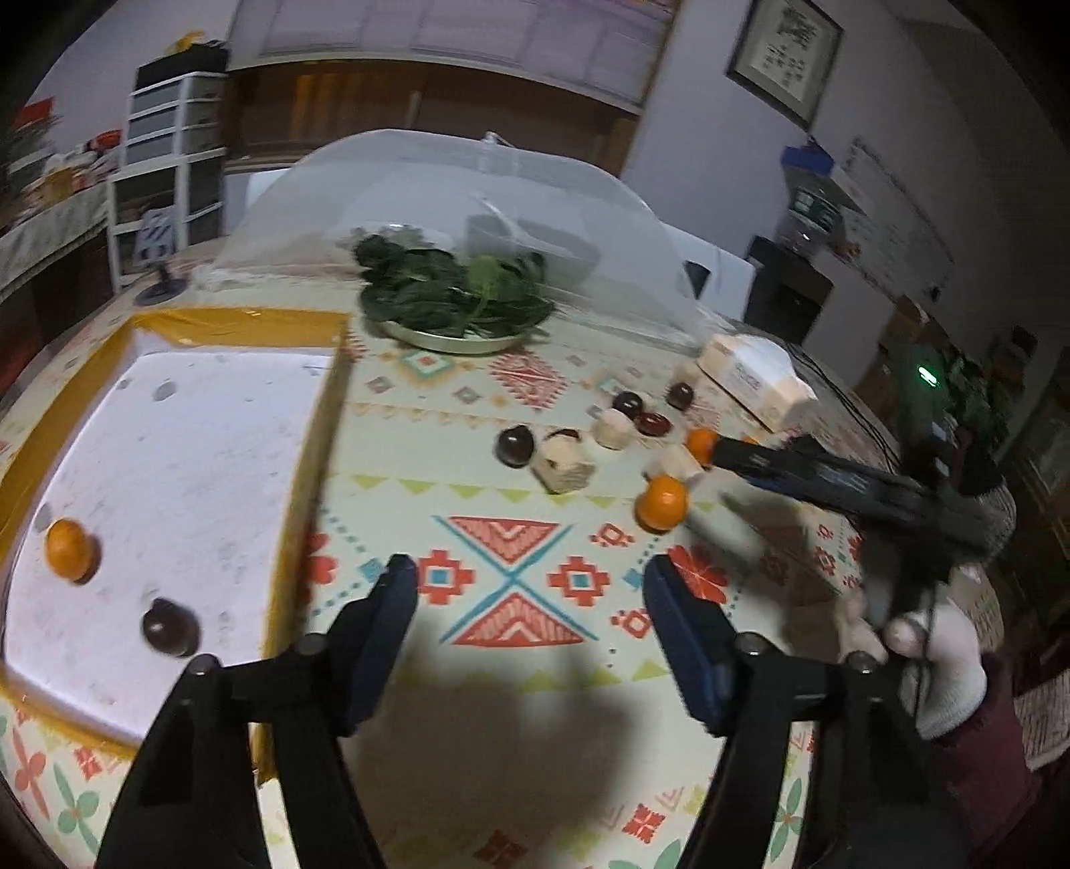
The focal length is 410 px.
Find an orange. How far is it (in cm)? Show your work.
Location: (663, 505)
Edge pixels: (647, 528), (679, 481)
Size in the image = √((679 - 647)² + (528 - 481)²) = 57 px
Actual size ≈ 3.7 cm
Depth = focal length × actual size / size in the image = 410 × 3.7 / 57 = 26.6 cm
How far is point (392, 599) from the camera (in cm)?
9.5
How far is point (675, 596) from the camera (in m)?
0.095
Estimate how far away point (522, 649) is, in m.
0.185
